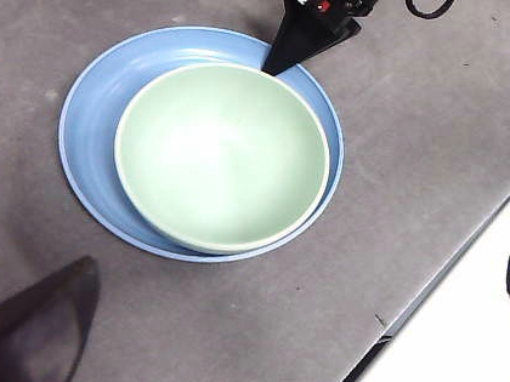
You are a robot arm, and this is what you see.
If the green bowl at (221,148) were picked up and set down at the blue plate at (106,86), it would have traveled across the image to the left.
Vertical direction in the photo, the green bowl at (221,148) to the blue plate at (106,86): up.
